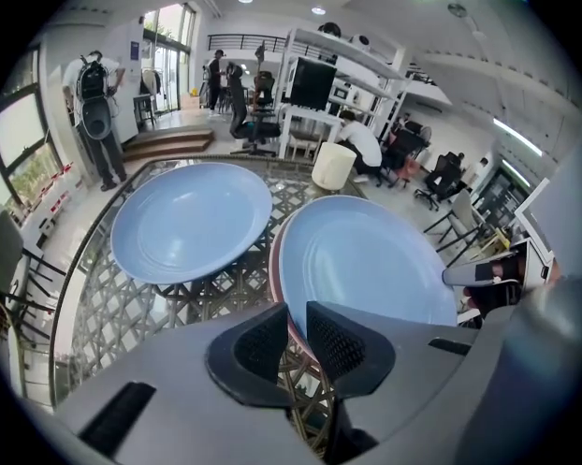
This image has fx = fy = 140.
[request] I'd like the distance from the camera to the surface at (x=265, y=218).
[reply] 192 mm
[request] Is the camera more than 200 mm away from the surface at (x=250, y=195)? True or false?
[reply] true
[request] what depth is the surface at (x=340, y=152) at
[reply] 265 mm
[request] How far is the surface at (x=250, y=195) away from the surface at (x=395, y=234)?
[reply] 237 mm
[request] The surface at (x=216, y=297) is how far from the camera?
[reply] 151 mm
